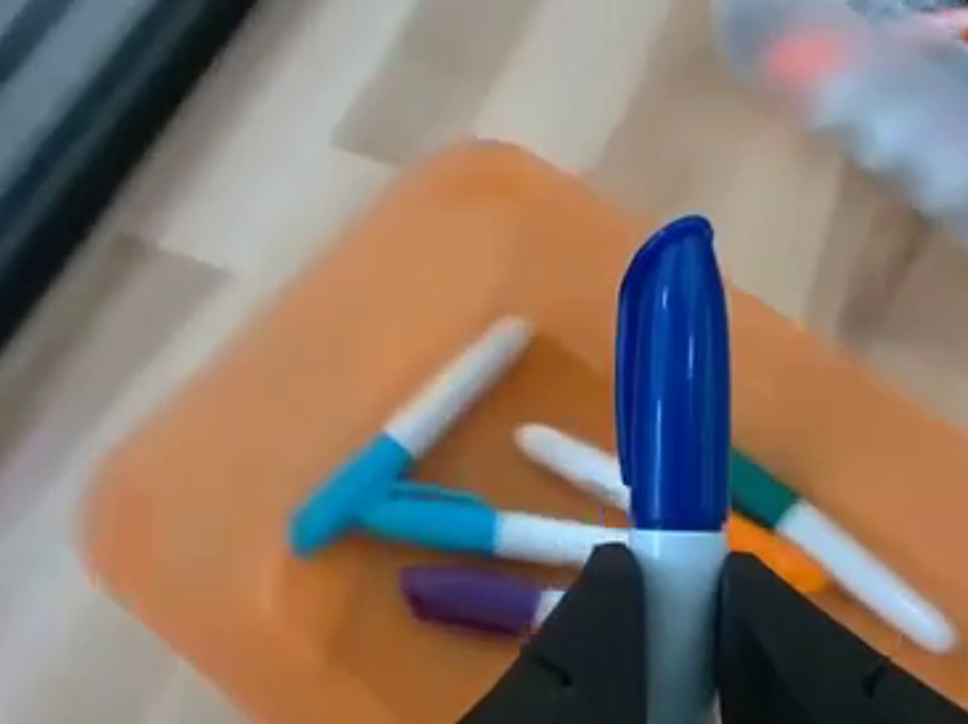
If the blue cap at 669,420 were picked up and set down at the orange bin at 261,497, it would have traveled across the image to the left.
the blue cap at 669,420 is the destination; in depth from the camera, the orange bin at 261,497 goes closer
